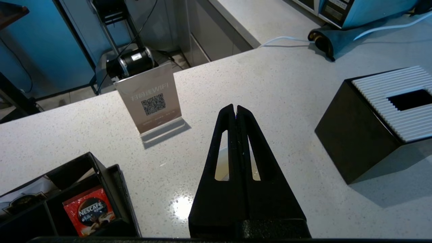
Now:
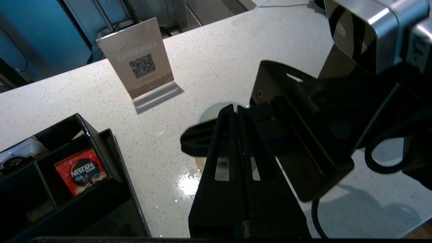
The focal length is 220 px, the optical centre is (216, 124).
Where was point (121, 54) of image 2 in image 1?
[135, 94]
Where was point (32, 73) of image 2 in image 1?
[34, 90]
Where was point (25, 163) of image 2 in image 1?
[34, 202]
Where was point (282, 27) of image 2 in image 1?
[285, 67]
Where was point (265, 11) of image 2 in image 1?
[269, 50]
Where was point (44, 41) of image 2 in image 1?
[48, 60]
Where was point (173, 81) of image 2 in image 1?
[181, 117]
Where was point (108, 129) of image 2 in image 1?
[116, 165]
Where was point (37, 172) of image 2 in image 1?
[45, 211]
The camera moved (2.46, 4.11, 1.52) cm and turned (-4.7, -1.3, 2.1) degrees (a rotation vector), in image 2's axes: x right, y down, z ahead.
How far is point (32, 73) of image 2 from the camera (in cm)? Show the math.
Match in image 1: (34, 90)
Lens distortion: small
Corrected for the turn = (34, 90) rotated by (4.7, 1.3, -2.1) degrees = (38, 79)
Parallax in x = 38 − 32 = 6 px, too small to triangulate
Depth by eye ≈ 161.9 cm
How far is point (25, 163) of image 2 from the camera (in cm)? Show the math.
Match in image 1: (34, 202)
Lens distortion: small
Corrected for the turn = (34, 202) rotated by (4.7, 1.3, -2.1) degrees = (49, 187)
Parallax in x = 49 − 25 = 24 px
Pixels from centre = 49 − 216 = -167 px
Depth = (focal length × move right − pixels from centre × move ahead) / parallax = (220 × 2.46 − (-167) × 1.52) / 24 = (541.2 − (-253.84)) / 24 = 795.04 / 24 = 33.1 cm
